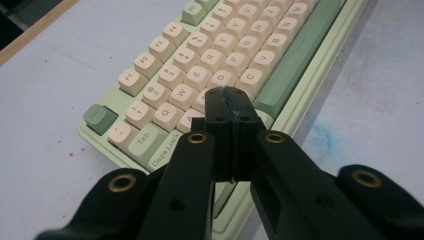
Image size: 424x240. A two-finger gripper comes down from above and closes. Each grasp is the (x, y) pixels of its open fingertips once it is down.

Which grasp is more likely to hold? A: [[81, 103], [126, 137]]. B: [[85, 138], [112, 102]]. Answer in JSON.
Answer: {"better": "B", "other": "blocked"}

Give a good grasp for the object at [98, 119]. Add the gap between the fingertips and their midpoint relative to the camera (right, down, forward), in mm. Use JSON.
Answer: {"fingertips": [[82, 142], [118, 99]], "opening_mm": 41, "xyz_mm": [-84, 0, 163]}

